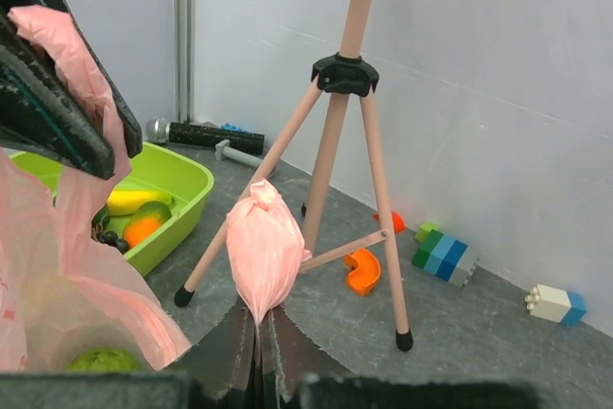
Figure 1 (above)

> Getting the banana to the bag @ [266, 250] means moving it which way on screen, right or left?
Right
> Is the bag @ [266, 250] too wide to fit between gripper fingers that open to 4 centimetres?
No
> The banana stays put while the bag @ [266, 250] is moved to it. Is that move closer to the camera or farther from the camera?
Farther
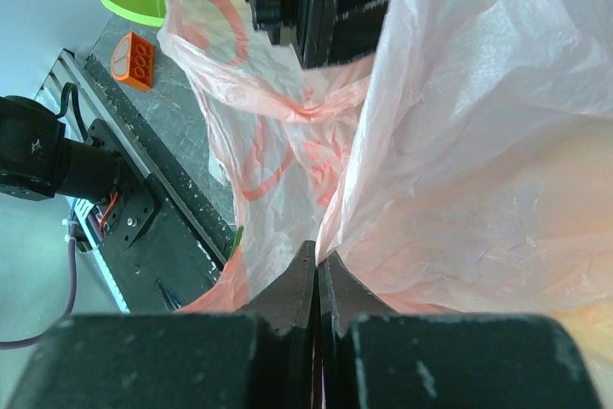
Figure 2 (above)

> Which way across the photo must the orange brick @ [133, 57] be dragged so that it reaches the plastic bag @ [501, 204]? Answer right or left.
Right
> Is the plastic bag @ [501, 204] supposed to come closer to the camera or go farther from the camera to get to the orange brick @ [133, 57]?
Farther
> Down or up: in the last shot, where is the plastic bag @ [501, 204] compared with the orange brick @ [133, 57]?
Down
